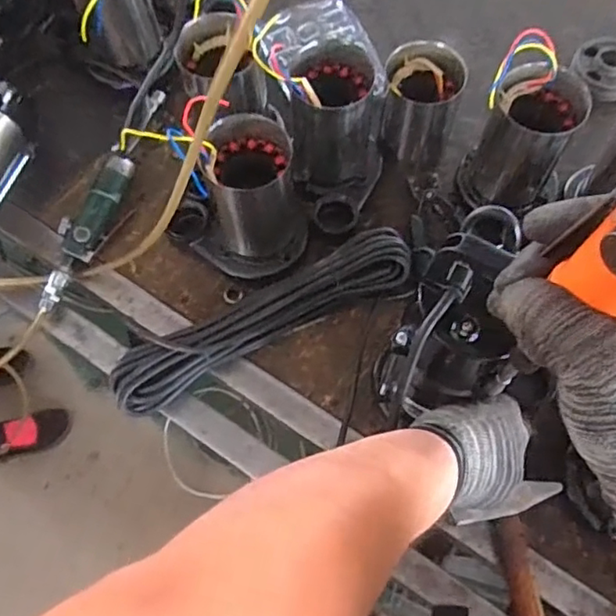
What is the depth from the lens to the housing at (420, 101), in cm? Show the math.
Edge pixels: (427, 39), (423, 173)
Physical size parallel to the image plane ≈ 16.5 cm
Size in the image = √((427 − 423)² + (173 − 39)²) = 134 px
Focal length ≈ 590 px
Depth = focal length × physical size ÷ size in the image = 590 × 16.5 ÷ 134 = 72.6 cm
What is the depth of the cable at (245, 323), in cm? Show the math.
Edge pixels: (114, 395), (410, 247)
Physical size parallel to the image plane ≈ 37.8 cm
Size in the image = √((410 − 114)² + (395 − 247)²) = 331 px
Depth = focal length × physical size ÷ size in the image = 590 × 37.8 ÷ 331 = 67.4 cm
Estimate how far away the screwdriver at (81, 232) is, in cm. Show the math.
Edge pixels: (135, 166), (39, 304)
Physical size parallel to the image plane ≈ 20.7 cm
Size in the image = √((135 − 39)² + (304 − 166)²) = 168 px
Depth = focal length × physical size ÷ size in the image = 590 × 20.7 ÷ 168 = 72.7 cm
